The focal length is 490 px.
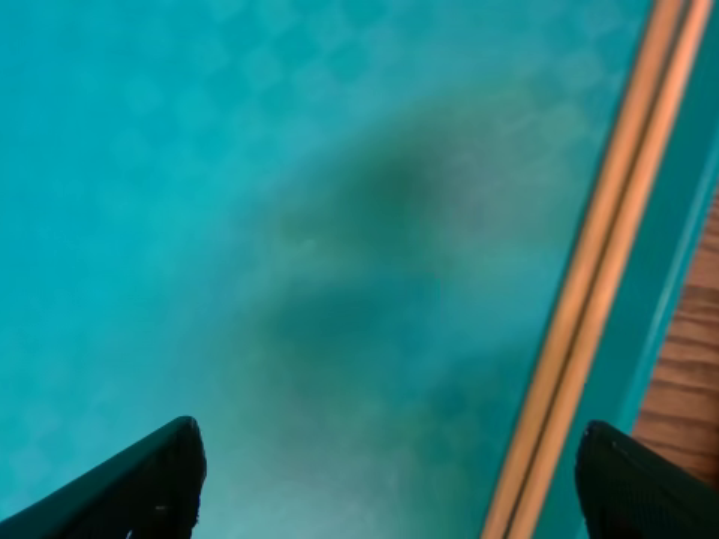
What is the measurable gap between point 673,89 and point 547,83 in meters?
0.04

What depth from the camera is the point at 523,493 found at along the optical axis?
6.30 inches

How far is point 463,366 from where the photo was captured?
0.532ft

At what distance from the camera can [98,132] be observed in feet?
0.54

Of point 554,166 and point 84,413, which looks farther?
point 84,413

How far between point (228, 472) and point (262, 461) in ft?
0.04

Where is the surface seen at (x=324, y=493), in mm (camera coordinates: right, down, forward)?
(-12, 78, 170)

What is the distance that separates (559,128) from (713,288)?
0.07 m

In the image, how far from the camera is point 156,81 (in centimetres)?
16.3

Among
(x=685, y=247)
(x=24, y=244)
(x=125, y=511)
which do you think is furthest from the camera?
(x=24, y=244)

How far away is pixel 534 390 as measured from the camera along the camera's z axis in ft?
0.51

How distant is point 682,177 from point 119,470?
16.1 cm

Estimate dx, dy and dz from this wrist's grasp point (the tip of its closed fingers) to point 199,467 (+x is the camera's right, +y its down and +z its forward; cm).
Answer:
(-3.7, 0.5, 0.3)

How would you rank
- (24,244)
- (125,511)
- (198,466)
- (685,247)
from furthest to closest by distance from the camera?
(24,244), (685,247), (198,466), (125,511)

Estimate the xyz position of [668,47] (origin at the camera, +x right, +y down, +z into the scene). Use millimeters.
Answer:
(96, -69, 144)

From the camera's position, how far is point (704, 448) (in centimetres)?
15.9

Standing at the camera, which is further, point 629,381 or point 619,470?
point 629,381

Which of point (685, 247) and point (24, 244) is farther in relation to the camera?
point (24, 244)

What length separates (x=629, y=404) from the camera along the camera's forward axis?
0.476 feet

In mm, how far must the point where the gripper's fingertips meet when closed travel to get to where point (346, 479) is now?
84

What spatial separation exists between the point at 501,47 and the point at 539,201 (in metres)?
0.05

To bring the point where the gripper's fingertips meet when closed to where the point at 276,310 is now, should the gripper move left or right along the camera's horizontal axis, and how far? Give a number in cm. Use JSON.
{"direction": "left", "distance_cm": 3.3}

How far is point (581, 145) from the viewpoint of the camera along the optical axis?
0.15 meters

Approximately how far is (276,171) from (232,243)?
2.8 centimetres

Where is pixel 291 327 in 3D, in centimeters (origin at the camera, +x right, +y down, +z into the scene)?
(-2.3, 1.9, 16.6)

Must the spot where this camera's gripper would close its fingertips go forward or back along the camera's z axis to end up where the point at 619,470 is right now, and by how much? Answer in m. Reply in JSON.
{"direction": "back", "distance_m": 0.019}

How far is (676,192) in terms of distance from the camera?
0.14 m
